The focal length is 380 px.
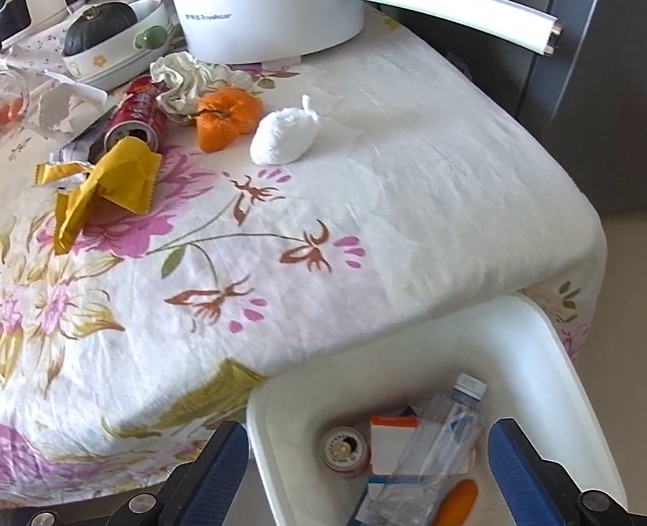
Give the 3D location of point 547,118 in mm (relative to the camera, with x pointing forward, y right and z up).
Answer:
(393, 265, 190)

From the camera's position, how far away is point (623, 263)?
54.6 cm

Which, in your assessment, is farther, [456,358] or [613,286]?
[613,286]

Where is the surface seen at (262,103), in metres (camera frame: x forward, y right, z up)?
(0.336, -0.059, 0.150)

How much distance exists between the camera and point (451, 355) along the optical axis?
1.105 ft

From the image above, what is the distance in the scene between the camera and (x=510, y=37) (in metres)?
0.26

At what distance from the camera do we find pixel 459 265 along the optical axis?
0.22 meters

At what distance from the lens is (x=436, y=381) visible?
36.2cm

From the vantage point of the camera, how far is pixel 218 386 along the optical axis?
0.20 m

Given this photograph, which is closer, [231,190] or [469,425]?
[231,190]

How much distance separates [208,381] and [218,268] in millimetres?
71

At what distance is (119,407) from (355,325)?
0.473ft

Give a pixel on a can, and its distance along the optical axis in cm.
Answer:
[344, 447], 37.2 cm

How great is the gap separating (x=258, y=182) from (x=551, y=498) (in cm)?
25.6

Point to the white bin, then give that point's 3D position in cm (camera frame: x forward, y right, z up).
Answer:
(533, 379), at (26.1, 16.6, -8.9)

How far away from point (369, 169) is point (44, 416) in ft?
0.92

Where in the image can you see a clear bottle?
(442, 435)

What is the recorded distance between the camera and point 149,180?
262 mm

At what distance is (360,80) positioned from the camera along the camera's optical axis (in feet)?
1.14

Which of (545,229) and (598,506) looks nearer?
(598,506)
